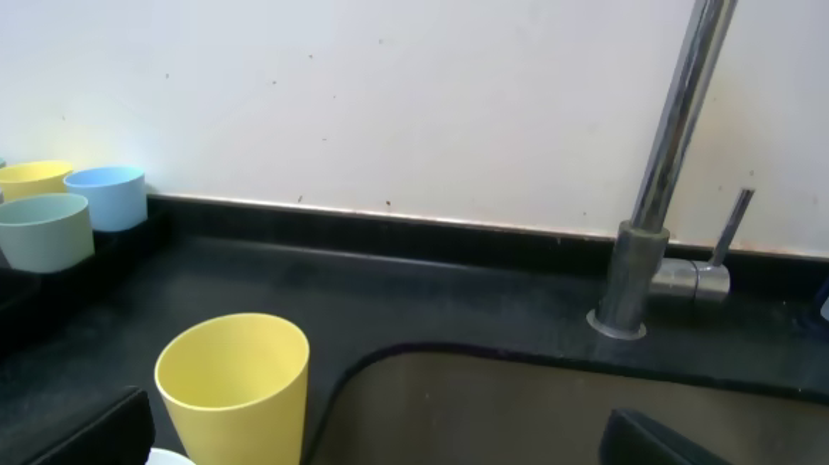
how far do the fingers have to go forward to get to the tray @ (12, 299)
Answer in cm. roughly 22.4 cm
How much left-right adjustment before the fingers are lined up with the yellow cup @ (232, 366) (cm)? left: 8.9 cm
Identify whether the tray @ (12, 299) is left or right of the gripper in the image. left
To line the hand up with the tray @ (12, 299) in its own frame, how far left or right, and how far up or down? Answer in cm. left: 28.9 cm, then down: 12.4 cm
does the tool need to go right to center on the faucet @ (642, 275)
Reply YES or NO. YES
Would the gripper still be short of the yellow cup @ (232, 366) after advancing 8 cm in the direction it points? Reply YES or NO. YES
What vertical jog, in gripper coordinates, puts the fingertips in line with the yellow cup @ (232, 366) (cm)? down: 11.3 cm
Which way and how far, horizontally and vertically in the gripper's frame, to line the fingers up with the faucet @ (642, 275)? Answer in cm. right: 21.1 cm, then down: 11.6 cm
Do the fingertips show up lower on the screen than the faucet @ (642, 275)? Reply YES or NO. YES
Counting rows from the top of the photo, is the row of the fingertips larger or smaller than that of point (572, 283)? larger
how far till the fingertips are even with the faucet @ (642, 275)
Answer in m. roughly 0.256 m
